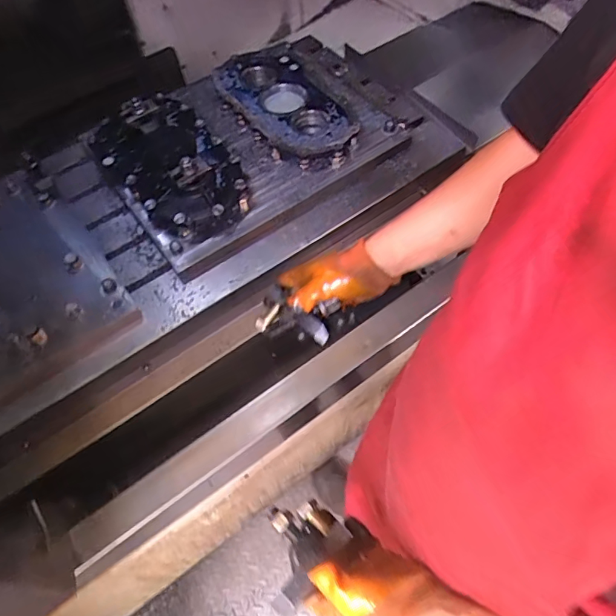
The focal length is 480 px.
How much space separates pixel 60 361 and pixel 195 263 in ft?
0.987

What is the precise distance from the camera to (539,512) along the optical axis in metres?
0.249

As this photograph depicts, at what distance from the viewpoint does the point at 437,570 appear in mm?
443

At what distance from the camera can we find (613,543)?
0.201 m

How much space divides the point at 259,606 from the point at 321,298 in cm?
104.2

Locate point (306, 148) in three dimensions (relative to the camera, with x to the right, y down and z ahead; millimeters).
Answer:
(-3, -340, 1009)

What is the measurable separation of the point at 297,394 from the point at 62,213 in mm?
666

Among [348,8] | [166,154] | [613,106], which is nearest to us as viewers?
[613,106]

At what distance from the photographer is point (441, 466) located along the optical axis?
36.4cm

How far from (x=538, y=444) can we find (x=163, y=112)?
105.7 centimetres

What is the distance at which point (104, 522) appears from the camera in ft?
2.567

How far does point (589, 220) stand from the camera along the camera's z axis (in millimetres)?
254

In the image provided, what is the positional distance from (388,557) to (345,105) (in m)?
0.949

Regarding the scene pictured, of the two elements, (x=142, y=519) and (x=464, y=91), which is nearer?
(x=142, y=519)

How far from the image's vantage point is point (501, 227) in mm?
349

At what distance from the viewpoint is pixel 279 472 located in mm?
1109

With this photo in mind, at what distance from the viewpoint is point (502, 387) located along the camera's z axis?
0.297 m

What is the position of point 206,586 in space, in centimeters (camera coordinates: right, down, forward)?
(-27.0, 73.7, 127.1)

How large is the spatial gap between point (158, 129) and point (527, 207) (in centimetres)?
89.2

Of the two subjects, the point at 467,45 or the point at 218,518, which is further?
the point at 467,45

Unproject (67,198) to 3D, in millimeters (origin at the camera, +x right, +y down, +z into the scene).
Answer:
(-546, -250, 1079)

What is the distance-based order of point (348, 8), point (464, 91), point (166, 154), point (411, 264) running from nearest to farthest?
point (411, 264) → point (166, 154) → point (464, 91) → point (348, 8)

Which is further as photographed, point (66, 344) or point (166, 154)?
point (166, 154)
